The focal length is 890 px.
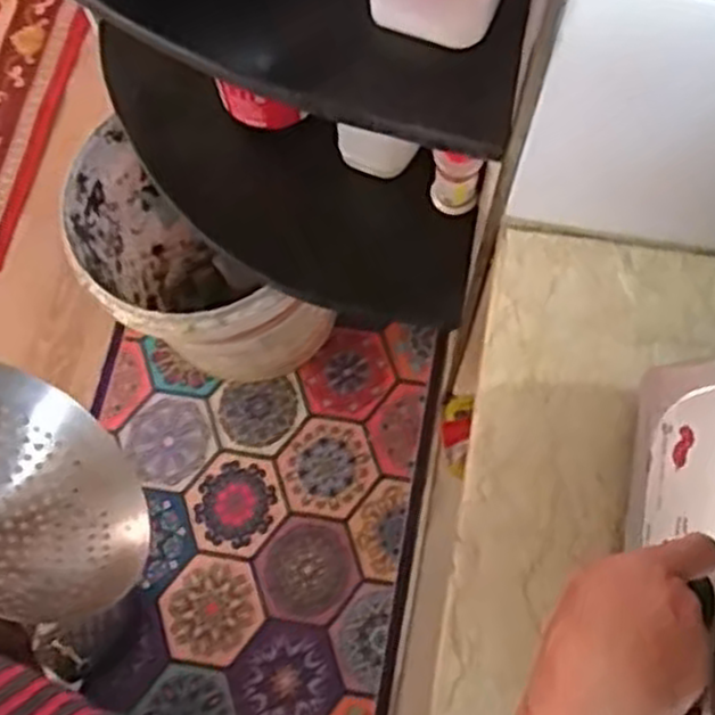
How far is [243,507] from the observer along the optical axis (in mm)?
1254

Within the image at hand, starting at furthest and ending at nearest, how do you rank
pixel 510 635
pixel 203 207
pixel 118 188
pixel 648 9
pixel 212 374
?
1. pixel 212 374
2. pixel 118 188
3. pixel 203 207
4. pixel 510 635
5. pixel 648 9

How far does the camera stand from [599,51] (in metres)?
0.431

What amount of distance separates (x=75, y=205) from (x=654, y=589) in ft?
2.710

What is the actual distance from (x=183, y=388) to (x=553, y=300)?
0.796 metres

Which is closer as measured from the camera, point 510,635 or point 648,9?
point 648,9

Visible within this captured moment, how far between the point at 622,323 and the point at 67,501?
571 mm

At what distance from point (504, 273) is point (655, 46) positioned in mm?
233

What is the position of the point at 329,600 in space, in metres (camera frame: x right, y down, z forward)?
(-0.034, 0.319, 1.211)

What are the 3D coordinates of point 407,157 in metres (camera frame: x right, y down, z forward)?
(0.054, -0.214, 0.934)

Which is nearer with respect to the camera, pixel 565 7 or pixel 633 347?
pixel 565 7

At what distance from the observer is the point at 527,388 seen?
1.961 ft

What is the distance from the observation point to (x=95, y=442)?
916 millimetres

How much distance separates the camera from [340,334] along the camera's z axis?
1297 mm

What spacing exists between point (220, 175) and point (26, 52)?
721 mm

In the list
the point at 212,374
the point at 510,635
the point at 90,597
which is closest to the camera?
the point at 510,635

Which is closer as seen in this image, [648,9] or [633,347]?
[648,9]

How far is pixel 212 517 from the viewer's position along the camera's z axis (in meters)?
1.255

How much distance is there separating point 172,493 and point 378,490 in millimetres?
284

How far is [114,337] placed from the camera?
131.7 cm

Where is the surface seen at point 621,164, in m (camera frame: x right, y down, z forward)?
(0.164, -0.120, 0.534)

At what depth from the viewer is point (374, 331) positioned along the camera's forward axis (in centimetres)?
129.7

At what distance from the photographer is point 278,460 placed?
1267mm
